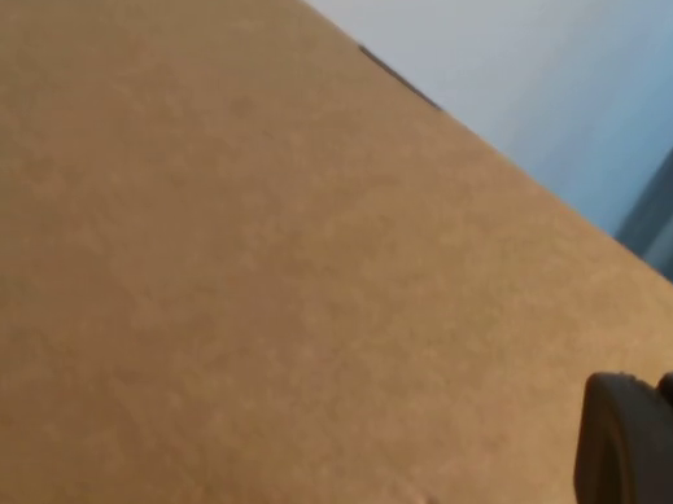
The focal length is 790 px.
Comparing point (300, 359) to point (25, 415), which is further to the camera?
point (300, 359)

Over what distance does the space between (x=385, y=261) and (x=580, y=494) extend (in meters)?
0.12

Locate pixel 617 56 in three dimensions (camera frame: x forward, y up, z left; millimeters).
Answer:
(836, 207, -297)

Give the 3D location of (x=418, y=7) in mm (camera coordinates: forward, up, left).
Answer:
(590, 182, -61)

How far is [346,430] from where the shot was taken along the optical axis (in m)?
0.17

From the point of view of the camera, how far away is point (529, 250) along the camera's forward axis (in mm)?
250

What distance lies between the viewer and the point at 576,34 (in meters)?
0.76

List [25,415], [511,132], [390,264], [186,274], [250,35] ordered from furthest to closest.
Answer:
[511,132] → [250,35] → [390,264] → [186,274] → [25,415]

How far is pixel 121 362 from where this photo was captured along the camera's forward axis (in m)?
0.17

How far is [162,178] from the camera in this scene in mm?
227

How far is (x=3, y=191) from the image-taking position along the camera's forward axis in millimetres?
203

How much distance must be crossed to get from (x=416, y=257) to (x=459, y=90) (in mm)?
490

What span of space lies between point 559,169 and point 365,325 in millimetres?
780

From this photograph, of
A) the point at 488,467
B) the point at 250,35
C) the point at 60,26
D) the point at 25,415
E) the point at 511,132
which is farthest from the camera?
the point at 511,132

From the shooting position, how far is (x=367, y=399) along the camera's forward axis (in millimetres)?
184

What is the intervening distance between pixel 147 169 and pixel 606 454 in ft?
0.53

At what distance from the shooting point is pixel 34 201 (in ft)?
0.67

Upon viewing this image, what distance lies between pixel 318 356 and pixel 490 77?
1.874 feet

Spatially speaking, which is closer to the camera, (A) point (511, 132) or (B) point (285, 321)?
(B) point (285, 321)

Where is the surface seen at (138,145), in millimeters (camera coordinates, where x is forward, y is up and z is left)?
(236, 31, 58)

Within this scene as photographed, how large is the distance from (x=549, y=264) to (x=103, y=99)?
149 millimetres

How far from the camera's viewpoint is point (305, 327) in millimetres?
196

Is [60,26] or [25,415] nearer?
[25,415]
